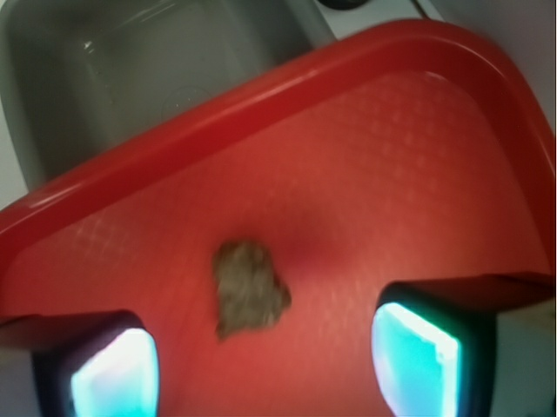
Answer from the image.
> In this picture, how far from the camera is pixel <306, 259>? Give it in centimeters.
12.9 cm.
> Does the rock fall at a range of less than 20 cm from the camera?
Yes
